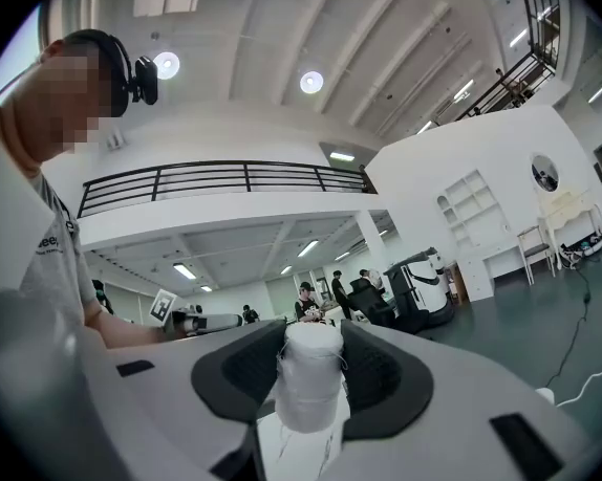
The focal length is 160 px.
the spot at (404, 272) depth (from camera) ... 76.4 inches
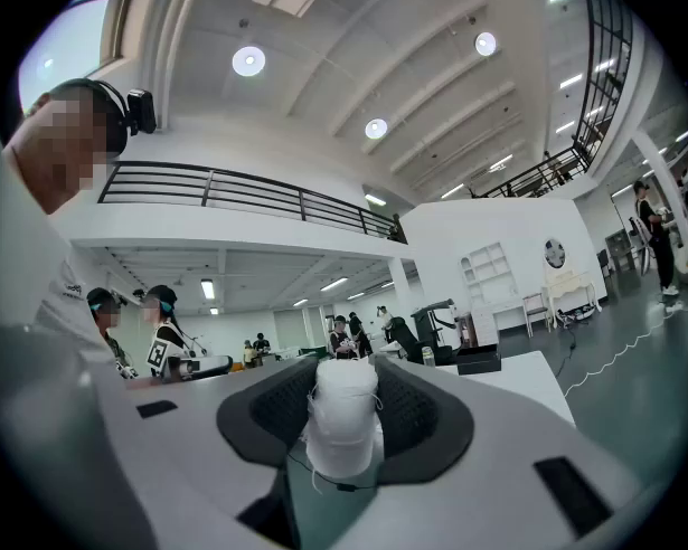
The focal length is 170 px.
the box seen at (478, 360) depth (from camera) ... 26.4 inches
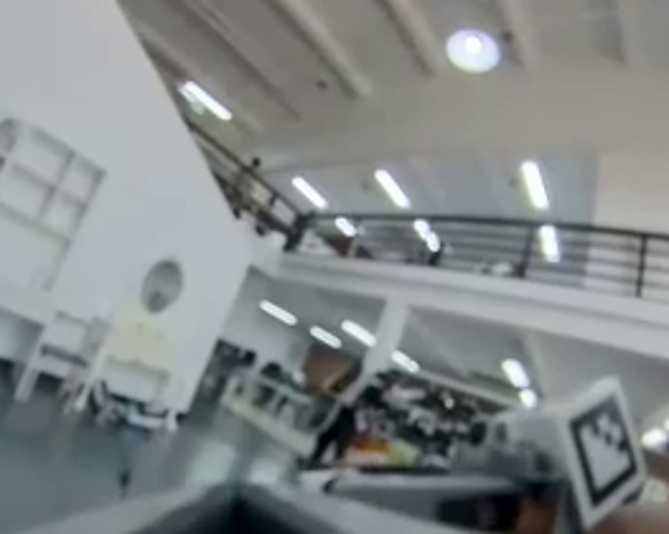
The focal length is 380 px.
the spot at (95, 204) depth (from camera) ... 101.4 inches
